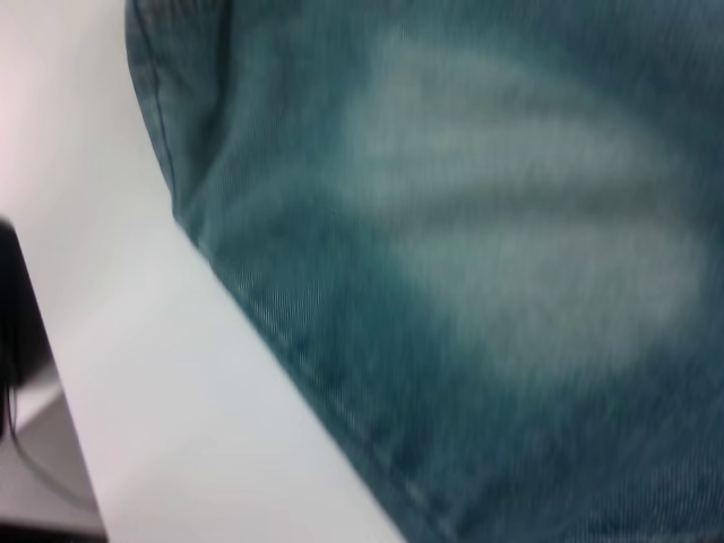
The distance from the camera to the shorts at pixel (487, 225) is 264 mm.
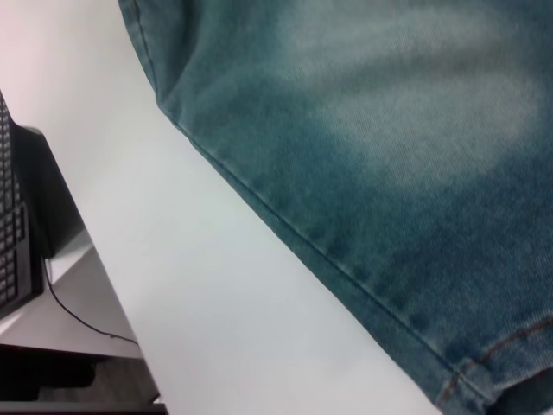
The distance from the camera to pixel (61, 150) is 432 mm.
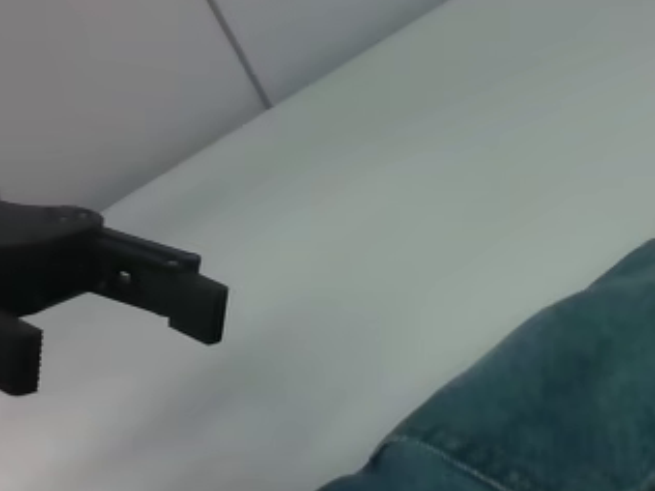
The distance from the camera to pixel (274, 475) is 498 mm.
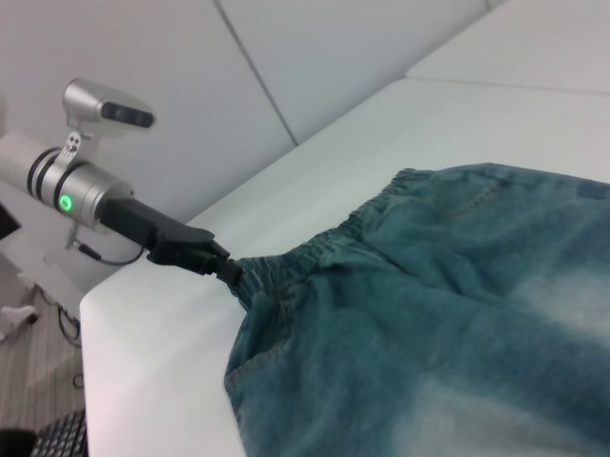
The distance from the camera to pixel (484, 416) is 339 mm.
